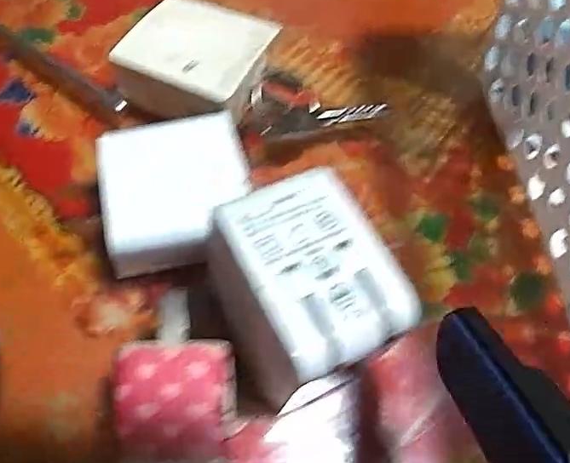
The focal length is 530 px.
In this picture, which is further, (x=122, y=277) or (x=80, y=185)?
(x=80, y=185)

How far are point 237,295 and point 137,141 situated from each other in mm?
57

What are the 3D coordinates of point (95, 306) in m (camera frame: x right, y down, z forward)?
(-0.057, 0.024, 0.151)

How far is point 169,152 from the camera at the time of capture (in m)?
0.15

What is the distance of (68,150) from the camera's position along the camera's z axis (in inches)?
7.06

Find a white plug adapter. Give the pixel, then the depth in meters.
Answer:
(313, 277), 0.113 meters

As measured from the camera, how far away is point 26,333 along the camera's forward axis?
0.14 meters

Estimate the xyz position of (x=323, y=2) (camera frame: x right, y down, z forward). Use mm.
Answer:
(22, -115, 247)

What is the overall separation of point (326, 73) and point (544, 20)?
0.319ft

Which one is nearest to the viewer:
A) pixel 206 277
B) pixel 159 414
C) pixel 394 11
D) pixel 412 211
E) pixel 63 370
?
pixel 159 414

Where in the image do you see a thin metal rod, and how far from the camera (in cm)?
(54, 64), 19.7 cm

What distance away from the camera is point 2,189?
167 millimetres

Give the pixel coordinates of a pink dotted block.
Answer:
(173,408)

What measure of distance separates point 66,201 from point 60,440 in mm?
82

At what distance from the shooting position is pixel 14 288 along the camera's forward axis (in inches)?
5.86

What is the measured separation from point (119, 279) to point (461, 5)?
0.762 ft

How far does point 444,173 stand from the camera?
0.20 meters

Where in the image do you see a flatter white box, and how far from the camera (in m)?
(194, 55), 0.173 m

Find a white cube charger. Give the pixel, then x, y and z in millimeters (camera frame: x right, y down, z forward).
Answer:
(169, 200), at (-31, -8, 140)

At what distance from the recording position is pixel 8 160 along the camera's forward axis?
17.4 centimetres

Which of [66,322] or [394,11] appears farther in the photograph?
[394,11]

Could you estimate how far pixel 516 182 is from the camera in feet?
0.65
